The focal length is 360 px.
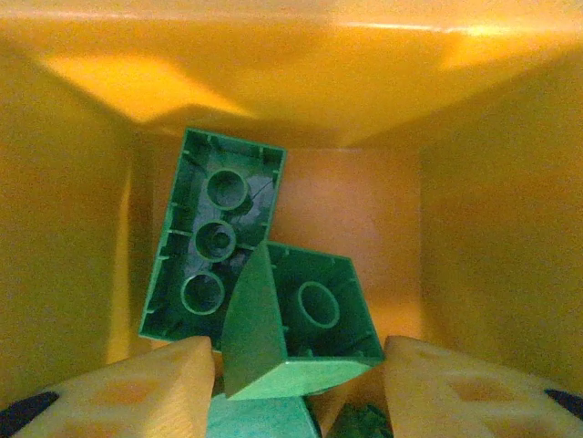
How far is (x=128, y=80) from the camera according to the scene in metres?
0.082

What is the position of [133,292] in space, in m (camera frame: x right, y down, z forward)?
(-0.055, 0.024, 0.122)

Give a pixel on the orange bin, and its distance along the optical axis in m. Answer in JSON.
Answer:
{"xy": [474, 229], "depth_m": 0.100}

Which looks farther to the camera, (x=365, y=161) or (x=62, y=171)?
(x=365, y=161)

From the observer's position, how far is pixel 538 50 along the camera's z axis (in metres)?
0.067

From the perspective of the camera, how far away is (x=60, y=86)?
81 millimetres

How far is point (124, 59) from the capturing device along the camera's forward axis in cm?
7.3

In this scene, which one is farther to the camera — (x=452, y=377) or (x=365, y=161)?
(x=365, y=161)

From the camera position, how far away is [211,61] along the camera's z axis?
0.243 feet

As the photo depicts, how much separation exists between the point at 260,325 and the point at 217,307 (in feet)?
0.093

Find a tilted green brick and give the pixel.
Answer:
[314, 311]

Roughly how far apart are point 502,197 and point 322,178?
0.059 m

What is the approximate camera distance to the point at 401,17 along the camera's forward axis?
6.2 cm

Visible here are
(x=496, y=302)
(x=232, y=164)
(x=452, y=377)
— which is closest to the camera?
(x=452, y=377)

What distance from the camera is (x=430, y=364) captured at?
7.3cm

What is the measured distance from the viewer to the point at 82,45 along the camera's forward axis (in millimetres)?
68

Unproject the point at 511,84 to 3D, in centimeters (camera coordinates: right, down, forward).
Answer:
(4.9, -3.1, 7.9)

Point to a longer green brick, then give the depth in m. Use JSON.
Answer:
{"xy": [214, 241], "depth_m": 0.113}

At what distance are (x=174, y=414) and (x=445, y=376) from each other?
2.05 inches

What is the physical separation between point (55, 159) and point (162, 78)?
0.034 m
